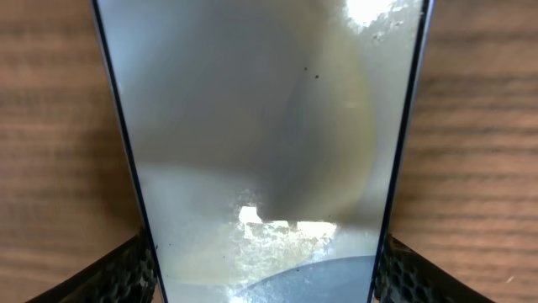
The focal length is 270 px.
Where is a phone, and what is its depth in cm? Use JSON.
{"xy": [264, 85], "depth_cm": 7.3}
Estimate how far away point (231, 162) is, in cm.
8.1
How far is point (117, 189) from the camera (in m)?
0.090
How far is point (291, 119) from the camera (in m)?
0.076
